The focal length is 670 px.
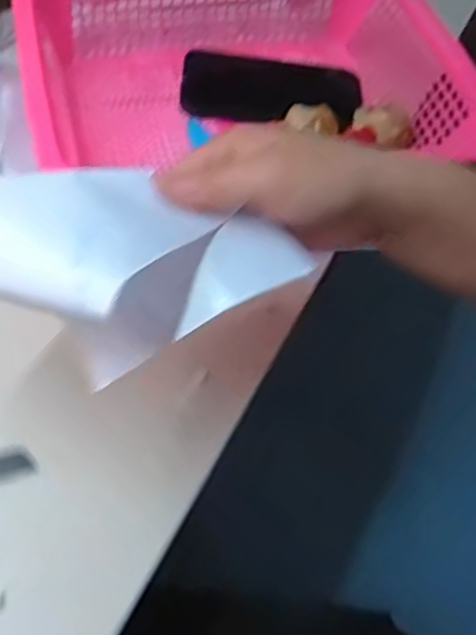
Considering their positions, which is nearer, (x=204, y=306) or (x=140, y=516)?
(x=204, y=306)

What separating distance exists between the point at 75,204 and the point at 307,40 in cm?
42.4

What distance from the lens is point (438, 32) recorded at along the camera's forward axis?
0.557m

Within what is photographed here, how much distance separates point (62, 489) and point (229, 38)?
426 millimetres

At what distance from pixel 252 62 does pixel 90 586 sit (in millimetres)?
447

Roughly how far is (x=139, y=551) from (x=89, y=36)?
0.425m

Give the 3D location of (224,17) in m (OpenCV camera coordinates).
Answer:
(-0.011, -0.287, 0.606)

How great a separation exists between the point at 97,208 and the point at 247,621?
0.413m

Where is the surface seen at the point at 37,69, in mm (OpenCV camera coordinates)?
(-145, -180, 456)

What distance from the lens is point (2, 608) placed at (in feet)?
1.293

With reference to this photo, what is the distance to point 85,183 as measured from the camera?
12.34 inches

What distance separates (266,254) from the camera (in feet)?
1.114

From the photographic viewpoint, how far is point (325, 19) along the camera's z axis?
2.004 ft

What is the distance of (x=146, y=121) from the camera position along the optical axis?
567 mm

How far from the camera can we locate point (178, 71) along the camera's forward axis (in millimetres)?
597

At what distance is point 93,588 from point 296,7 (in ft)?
1.697

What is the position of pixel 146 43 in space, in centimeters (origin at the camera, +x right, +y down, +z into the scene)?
(-8.6, -26.0, 59.9)

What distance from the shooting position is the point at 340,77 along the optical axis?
0.619 metres

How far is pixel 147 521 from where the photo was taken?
43.2 centimetres

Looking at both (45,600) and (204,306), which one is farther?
(45,600)
